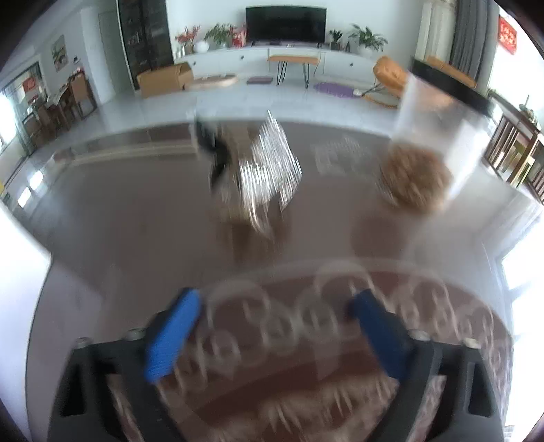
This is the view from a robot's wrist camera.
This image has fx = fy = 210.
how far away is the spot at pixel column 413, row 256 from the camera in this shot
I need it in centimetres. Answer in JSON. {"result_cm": 11.7}
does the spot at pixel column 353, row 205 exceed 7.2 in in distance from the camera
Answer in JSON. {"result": false}
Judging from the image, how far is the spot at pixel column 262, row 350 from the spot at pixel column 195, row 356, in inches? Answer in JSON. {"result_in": 1.3}
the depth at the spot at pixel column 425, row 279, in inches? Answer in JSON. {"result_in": 4.2}
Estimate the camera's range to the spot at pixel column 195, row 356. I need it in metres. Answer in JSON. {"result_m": 0.085}
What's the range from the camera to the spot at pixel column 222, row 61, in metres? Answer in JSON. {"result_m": 1.873}
